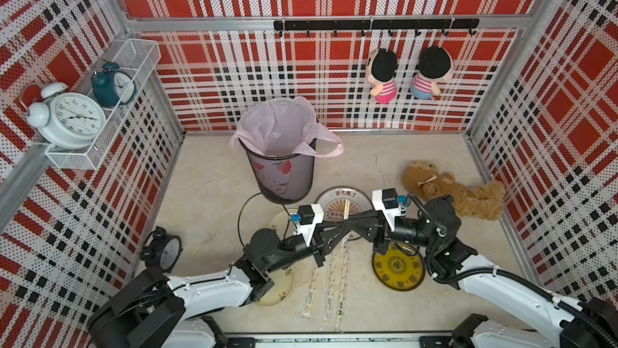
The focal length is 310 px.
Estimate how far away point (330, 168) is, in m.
1.117
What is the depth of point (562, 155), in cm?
83.5
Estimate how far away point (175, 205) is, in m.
1.044
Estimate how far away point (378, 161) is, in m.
1.149
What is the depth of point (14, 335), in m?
0.584
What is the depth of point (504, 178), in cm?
108.8
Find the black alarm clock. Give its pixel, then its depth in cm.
(160, 250), 82.5 cm
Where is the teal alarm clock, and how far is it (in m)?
(112, 87), 0.725 m
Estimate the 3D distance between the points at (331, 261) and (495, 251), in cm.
49.4
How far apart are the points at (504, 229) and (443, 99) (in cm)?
50.7
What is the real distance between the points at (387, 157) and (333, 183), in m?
0.243
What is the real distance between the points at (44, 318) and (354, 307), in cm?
69.5
